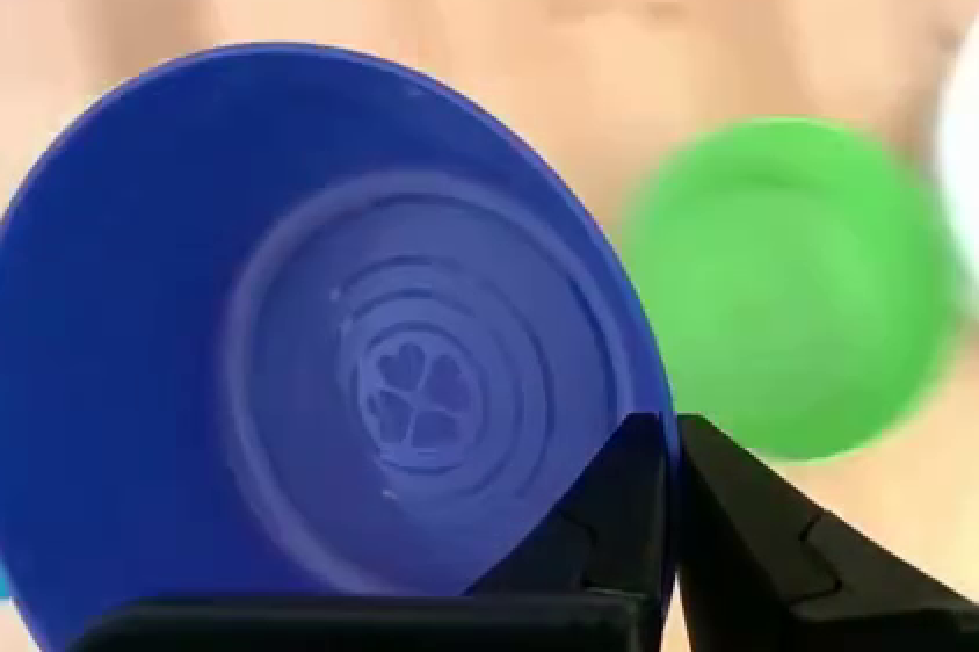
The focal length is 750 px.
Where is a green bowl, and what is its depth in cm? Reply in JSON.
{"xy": [782, 240], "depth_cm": 30.3}
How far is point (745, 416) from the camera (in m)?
0.293
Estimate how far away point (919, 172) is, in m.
0.312
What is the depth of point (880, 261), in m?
0.302
